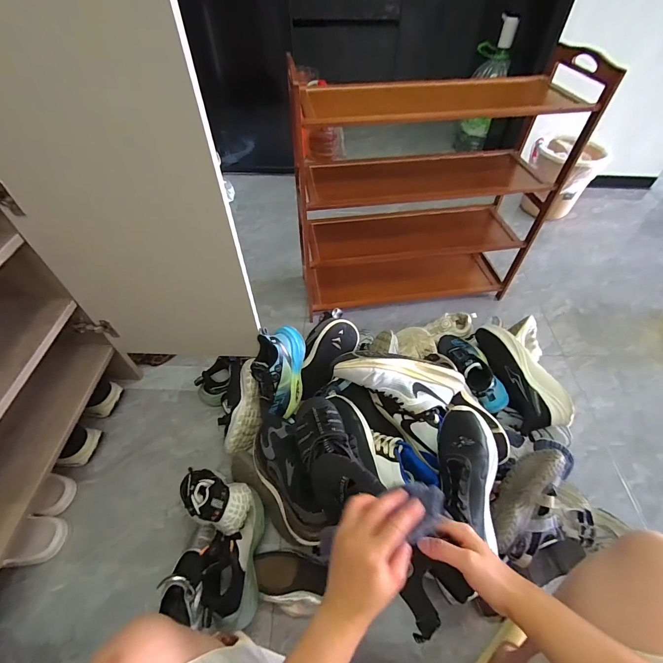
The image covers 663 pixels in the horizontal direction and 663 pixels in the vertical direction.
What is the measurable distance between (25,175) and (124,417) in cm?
59.0

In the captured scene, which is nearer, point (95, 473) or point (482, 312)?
point (95, 473)

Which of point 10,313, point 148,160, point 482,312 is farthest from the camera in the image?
point 482,312

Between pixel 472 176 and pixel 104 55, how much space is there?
2.960 feet

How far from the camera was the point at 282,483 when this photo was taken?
65.9 centimetres

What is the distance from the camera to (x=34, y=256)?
639 mm

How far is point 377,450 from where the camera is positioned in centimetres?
70.7

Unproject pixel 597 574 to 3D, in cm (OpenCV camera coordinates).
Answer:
(29.5, 27.0, 38.2)

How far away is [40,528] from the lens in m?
0.708

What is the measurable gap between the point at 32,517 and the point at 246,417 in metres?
0.465

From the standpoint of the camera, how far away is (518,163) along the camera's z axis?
37.79 inches

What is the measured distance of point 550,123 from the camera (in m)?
1.342

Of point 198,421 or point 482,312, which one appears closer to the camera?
point 198,421

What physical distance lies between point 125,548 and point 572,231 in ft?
5.767

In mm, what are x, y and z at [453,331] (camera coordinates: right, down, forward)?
(355, -1, 1002)

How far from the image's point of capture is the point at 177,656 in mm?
321

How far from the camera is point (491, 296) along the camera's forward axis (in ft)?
4.013

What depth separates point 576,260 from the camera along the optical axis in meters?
1.352

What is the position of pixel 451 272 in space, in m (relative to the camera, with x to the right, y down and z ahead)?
(0.411, -0.204, 1.184)

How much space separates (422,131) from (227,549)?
198.3cm

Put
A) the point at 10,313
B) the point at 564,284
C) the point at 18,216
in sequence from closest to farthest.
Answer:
the point at 18,216, the point at 10,313, the point at 564,284

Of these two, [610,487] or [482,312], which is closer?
[610,487]

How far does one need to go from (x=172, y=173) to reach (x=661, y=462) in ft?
4.195
